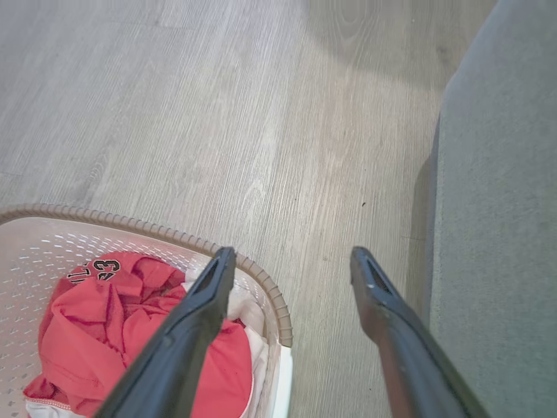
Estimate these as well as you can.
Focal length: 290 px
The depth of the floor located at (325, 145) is 0.42 metres.
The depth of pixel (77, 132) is 0.45 metres.
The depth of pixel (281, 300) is 0.21 metres.
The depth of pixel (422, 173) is 0.40 metres.
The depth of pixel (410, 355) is 0.06 metres.
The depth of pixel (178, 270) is 0.31 metres.
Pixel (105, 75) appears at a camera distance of 0.49 metres.
